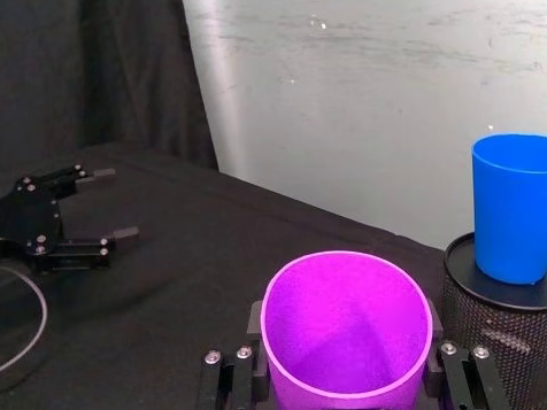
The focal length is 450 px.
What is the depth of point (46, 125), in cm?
80.3
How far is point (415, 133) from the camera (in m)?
0.79
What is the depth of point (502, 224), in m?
0.27
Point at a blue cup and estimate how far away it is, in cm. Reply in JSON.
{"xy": [525, 173], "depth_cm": 24.4}
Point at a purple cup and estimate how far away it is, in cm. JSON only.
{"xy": [347, 319], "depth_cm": 16.8}
